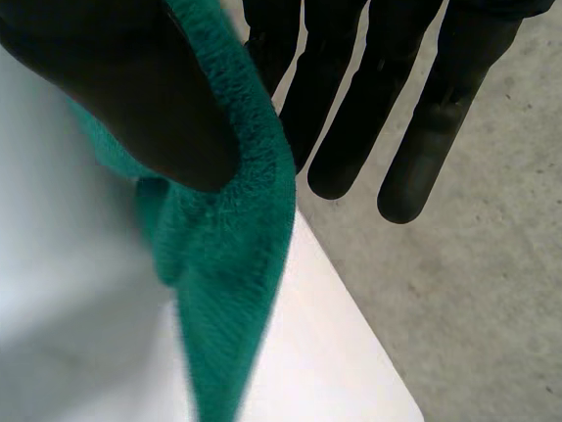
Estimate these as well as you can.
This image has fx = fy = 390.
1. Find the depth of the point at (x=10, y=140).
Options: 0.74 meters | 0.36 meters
0.36 meters
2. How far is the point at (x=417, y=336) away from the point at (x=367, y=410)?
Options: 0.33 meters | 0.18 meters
0.18 meters
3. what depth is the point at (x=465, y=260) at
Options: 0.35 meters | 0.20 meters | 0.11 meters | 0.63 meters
0.63 meters
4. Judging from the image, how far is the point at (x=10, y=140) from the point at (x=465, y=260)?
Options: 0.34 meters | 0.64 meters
0.64 meters
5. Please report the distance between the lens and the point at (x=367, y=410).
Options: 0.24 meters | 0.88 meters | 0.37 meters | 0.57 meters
0.57 meters
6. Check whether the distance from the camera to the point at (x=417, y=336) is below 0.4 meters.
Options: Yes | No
No
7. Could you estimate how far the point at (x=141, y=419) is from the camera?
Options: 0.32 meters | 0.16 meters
0.32 meters
